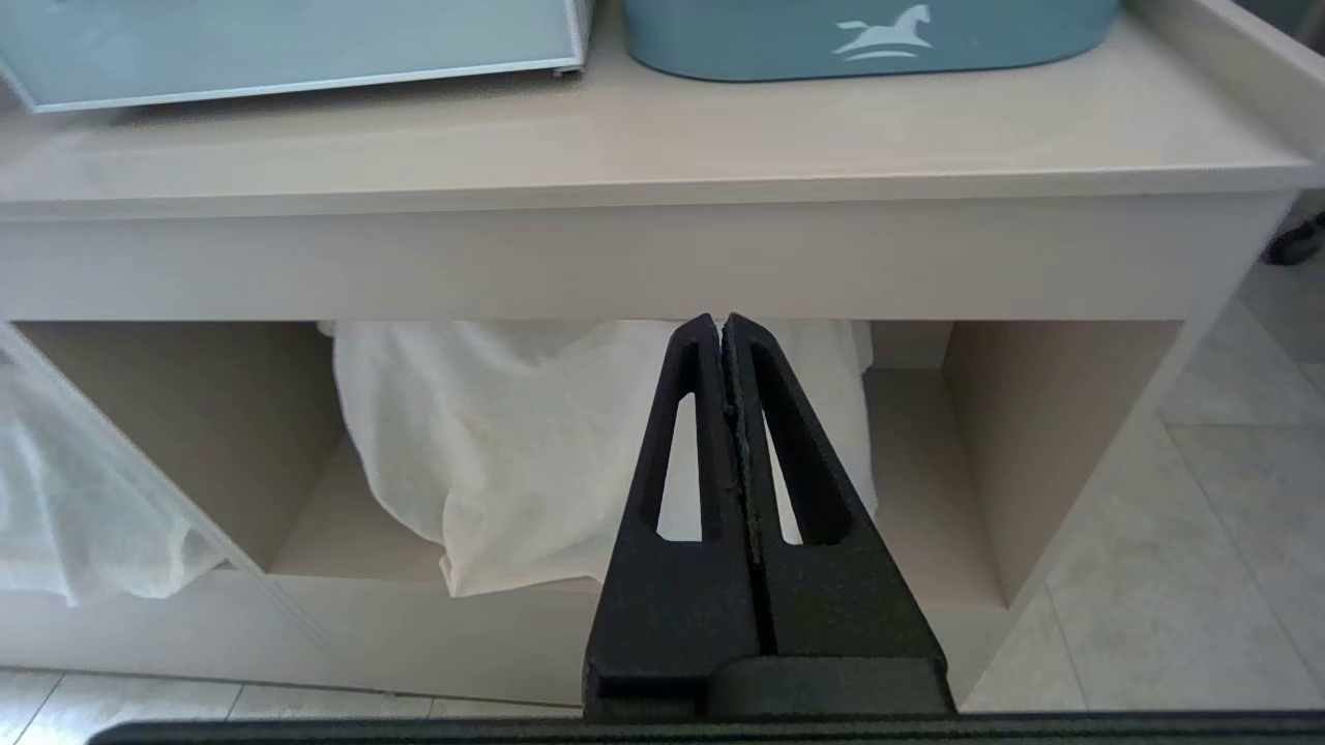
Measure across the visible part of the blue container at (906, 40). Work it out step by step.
True size: about 30.2 cm
Edges: (628, 40), (1101, 40)
Apparent size = 1101 - 628 = 473 px
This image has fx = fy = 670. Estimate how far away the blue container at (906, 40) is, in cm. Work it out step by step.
Depth = focal length * true size / apparent size = 670 * 30.2 / 473 = 42.8 cm
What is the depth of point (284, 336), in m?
0.79
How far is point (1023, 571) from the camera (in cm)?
64.2
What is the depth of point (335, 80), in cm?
43.9
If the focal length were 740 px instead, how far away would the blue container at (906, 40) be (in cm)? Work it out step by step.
Depth = focal length * true size / apparent size = 740 * 30.2 / 473 = 47.2 cm
